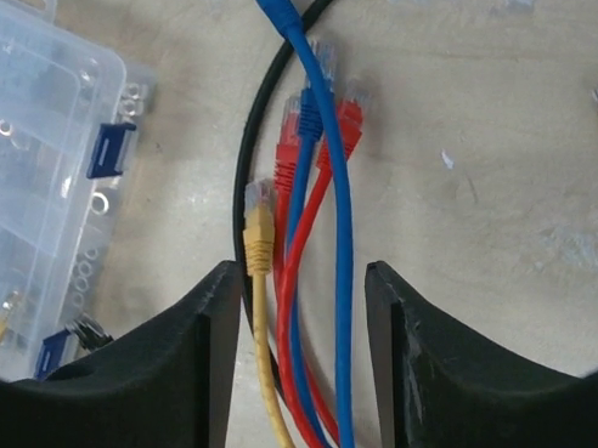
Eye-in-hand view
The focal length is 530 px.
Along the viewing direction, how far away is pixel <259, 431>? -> 11.2 inches.
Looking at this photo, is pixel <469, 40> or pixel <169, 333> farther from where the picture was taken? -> Pixel <469, 40>.
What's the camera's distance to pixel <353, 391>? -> 10.2 inches.
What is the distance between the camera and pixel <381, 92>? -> 9.1 inches.
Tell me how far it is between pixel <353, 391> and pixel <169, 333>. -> 7.3 inches.
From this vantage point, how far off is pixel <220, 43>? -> 9.9 inches.
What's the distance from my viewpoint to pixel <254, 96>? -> 9.9 inches.
